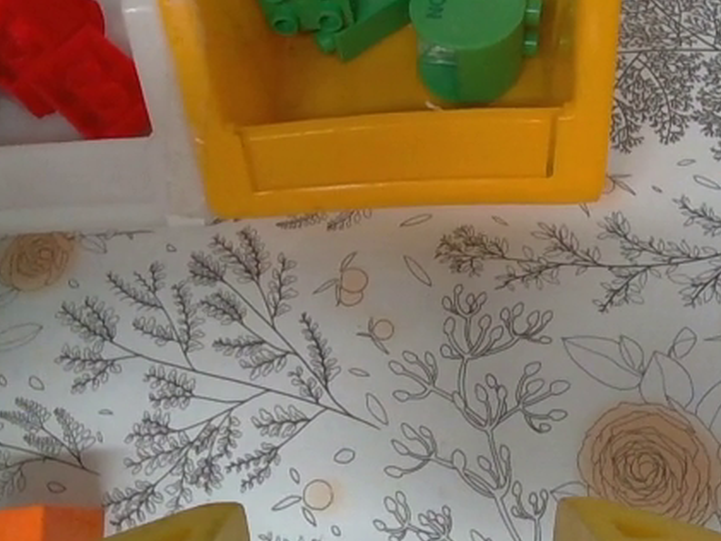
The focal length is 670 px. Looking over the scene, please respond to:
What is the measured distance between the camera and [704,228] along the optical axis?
21.1cm

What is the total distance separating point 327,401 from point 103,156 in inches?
4.05

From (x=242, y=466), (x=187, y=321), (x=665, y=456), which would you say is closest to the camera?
(x=665, y=456)

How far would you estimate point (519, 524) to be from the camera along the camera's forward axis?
0.189 metres

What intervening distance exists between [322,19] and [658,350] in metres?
0.157

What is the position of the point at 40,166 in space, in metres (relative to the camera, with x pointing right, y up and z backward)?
(-0.100, 0.032, -0.213)

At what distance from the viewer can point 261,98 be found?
0.228 meters

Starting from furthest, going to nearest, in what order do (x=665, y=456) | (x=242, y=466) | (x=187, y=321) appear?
(x=187, y=321) → (x=242, y=466) → (x=665, y=456)

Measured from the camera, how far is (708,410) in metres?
0.190

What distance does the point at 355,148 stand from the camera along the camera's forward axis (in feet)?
0.640

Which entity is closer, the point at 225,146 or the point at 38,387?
the point at 225,146

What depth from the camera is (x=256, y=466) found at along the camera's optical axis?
20.9 centimetres

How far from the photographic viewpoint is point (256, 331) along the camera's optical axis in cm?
22.6

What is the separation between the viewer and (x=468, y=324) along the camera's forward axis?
0.700 feet

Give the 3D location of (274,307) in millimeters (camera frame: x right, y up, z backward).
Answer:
(-29, -12, -228)

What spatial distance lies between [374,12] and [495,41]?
0.052 metres

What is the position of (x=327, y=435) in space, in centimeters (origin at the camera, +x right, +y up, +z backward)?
(-1.0, -5.1, -20.9)

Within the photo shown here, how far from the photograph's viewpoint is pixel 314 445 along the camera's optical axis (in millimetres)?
208

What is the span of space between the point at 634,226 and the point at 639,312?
3.0 centimetres

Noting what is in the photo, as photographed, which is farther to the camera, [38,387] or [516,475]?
[38,387]

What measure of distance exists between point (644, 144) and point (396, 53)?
0.097m

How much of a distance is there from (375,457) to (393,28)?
157mm

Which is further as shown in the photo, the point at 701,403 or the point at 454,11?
the point at 454,11
